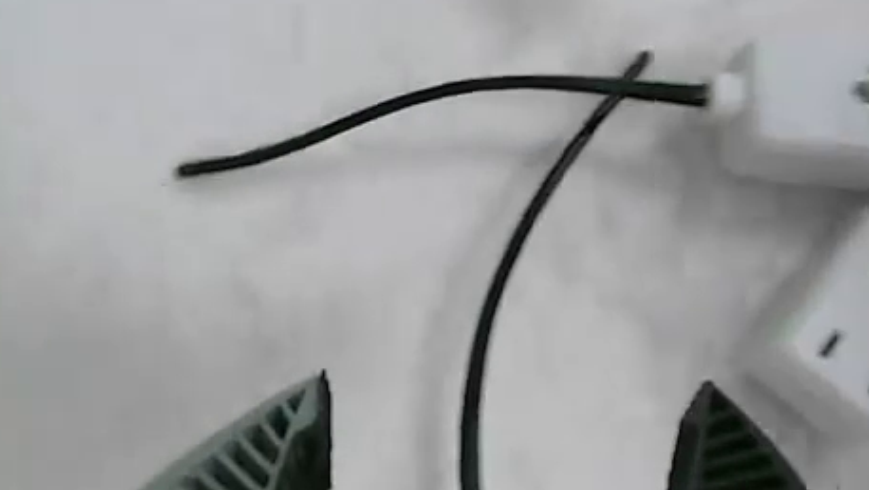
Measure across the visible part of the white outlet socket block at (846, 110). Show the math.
Actual size: about 3.4 cm
Endpoints: (846, 35), (846, 187)
Size in pixels = 187 - 35 = 152 px
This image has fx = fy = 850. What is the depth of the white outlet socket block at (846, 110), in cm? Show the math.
Depth = focal length * actual size / size in pixels = 850 * 3.4 / 152 = 19.0 cm
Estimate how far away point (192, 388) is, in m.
0.21
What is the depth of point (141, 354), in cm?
21.2
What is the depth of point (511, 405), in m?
0.20
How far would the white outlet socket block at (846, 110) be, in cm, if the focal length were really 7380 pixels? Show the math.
Depth = focal length * actual size / size in pixels = 7380 * 3.4 / 152 = 165.1 cm
